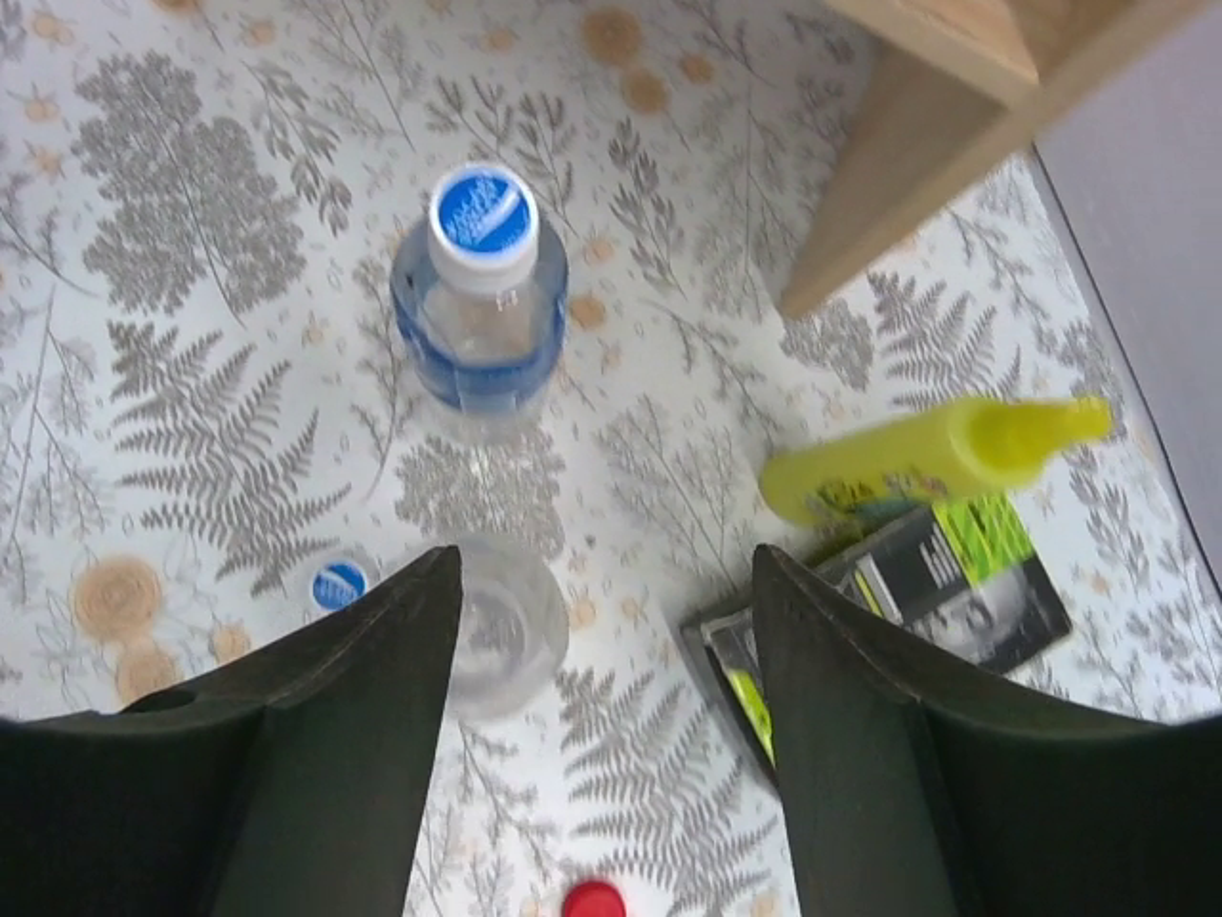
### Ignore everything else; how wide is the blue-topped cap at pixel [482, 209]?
0.028 m

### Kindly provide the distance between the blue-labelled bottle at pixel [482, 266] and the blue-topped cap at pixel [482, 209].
0.016 m

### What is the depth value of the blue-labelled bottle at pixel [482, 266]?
0.199 m

